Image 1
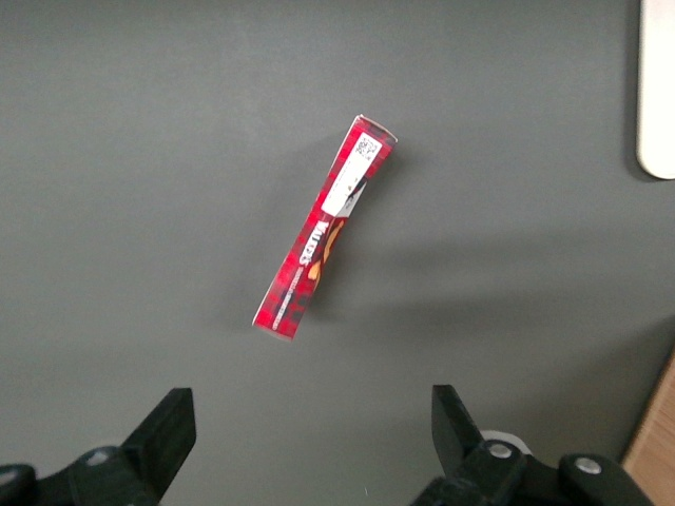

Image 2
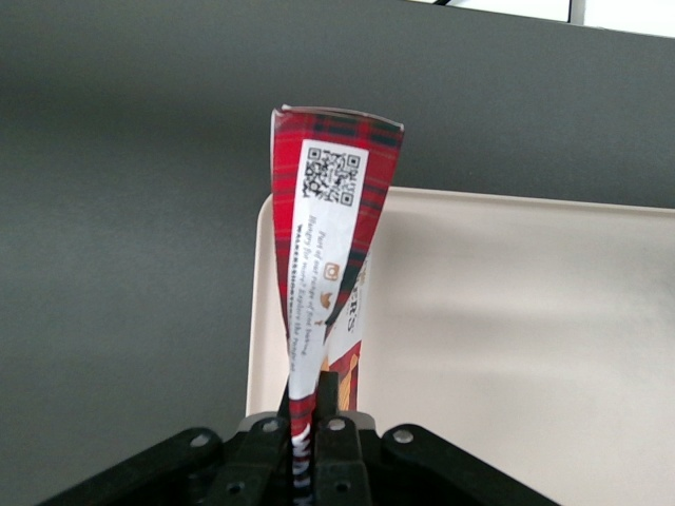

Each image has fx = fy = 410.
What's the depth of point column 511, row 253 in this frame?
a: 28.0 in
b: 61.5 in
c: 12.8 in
c
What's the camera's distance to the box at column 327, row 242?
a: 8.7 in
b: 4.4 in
b
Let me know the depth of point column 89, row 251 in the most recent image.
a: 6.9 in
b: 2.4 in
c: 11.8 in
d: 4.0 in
c
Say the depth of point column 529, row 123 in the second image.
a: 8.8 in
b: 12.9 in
b
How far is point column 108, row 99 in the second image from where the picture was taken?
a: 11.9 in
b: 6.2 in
a
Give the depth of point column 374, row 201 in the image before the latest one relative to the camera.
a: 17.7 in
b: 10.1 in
a
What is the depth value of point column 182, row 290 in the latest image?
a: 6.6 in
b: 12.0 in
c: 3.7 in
b
